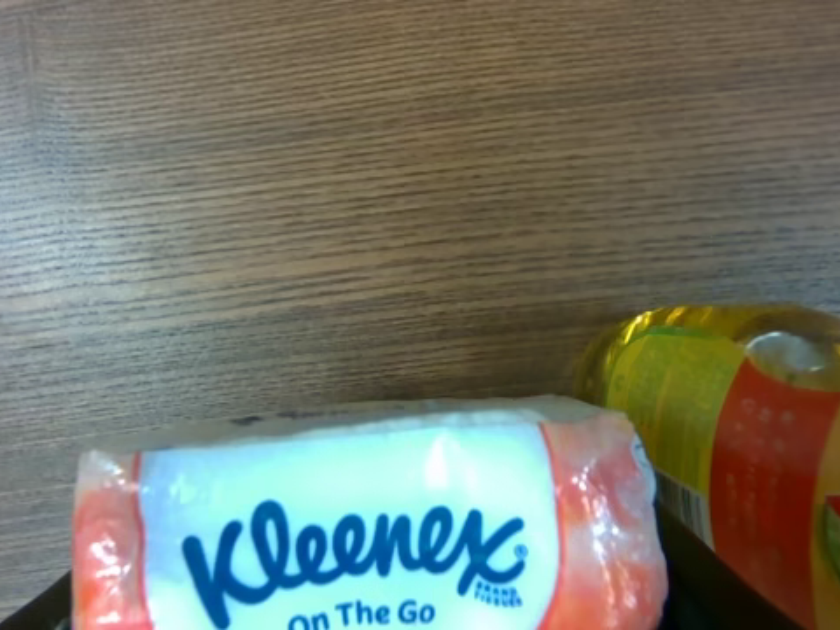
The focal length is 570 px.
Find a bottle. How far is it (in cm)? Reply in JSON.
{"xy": [791, 410], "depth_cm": 9.0}
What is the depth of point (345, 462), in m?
0.063
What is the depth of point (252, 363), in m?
0.177
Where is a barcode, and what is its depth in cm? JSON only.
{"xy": [690, 501], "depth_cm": 10.5}
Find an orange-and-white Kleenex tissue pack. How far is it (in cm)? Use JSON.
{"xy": [441, 515], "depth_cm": 6.2}
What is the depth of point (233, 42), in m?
0.176
